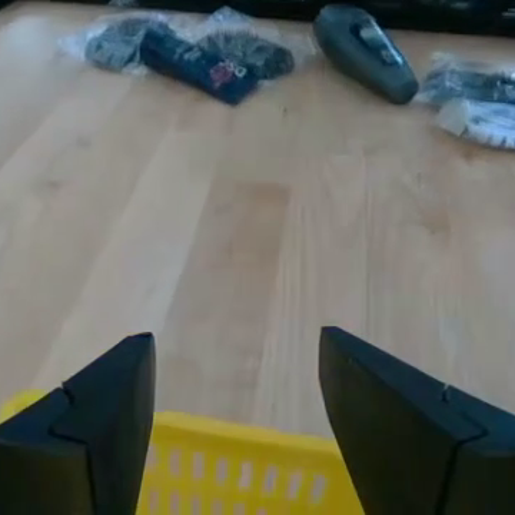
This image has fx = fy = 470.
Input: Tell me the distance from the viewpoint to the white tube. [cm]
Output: 31.2
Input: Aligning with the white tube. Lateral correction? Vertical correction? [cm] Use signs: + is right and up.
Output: (20.2, 3.6)
